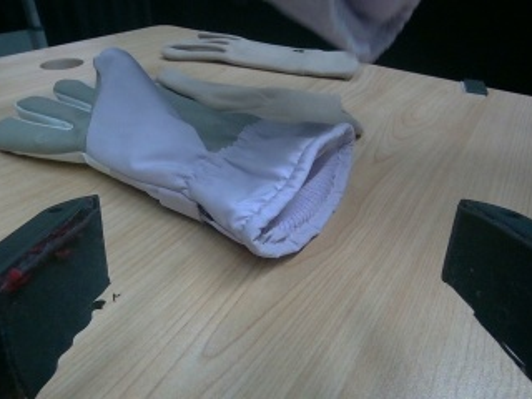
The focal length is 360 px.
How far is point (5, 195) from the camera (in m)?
0.22
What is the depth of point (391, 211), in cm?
21.4
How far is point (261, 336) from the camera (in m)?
0.14
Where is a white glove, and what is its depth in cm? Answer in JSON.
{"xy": [256, 183], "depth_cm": 17.5}
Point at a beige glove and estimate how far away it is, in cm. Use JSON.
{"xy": [220, 47], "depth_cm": 46.9}
